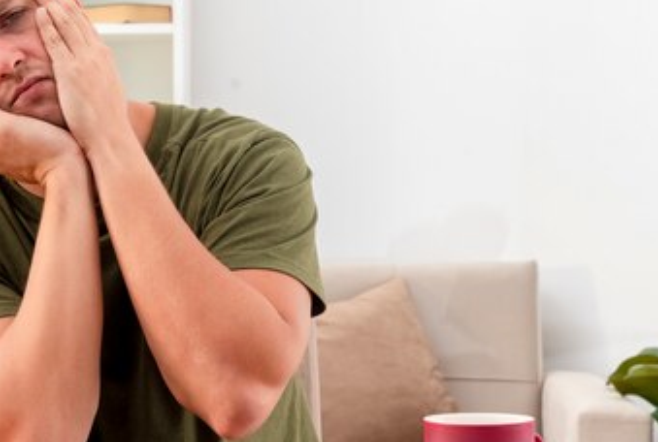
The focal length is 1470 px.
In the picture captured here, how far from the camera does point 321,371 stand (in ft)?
9.95

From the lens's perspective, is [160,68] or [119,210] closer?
[119,210]

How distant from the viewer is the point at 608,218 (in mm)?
3587

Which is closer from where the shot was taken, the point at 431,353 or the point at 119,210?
the point at 119,210

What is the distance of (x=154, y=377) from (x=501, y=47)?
84.9 inches

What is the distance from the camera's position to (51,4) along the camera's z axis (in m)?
1.68

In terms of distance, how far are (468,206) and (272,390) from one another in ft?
7.08

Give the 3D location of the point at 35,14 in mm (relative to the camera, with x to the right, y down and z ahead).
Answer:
(-338, -239, 1676)

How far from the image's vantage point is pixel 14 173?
1643mm

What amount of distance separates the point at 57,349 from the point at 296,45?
2216mm

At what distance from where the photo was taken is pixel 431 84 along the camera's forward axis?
3.58 meters

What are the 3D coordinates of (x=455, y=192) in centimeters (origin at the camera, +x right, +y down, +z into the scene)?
(31, -7, 359)

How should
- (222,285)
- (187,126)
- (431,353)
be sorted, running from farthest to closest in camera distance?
(431,353) > (187,126) > (222,285)

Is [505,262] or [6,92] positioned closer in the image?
[6,92]

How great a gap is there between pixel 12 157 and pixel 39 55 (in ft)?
0.47

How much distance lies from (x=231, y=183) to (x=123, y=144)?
0.49ft

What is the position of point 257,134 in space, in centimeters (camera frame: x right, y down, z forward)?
(-9, -10, 174)

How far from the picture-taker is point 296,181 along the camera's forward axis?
1.67 metres

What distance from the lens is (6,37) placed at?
1.67 metres

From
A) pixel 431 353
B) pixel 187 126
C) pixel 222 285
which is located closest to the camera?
pixel 222 285

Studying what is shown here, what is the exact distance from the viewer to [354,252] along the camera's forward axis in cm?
356

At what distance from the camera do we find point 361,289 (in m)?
3.26

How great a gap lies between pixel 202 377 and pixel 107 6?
1.98 metres
